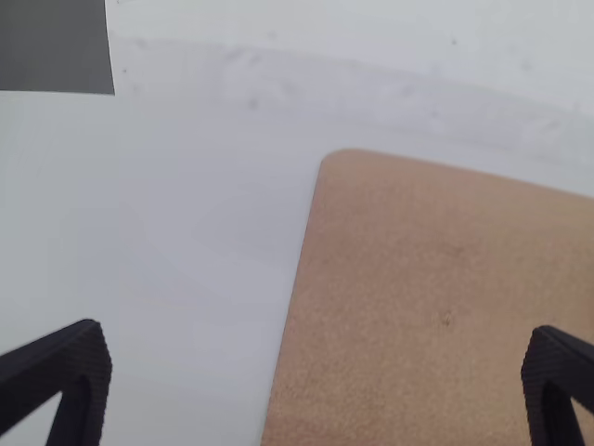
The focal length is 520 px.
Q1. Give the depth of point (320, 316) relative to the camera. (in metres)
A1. Maybe 0.383 m.

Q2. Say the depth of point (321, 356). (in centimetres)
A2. Maybe 36.0 cm.

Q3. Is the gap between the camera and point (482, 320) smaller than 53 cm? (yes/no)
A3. yes

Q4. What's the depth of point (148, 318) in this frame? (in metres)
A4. Estimated at 0.367 m.

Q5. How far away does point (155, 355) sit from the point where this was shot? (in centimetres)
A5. About 34.7 cm from the camera.

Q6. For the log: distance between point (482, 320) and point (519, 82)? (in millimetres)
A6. Best guess: 325 mm.

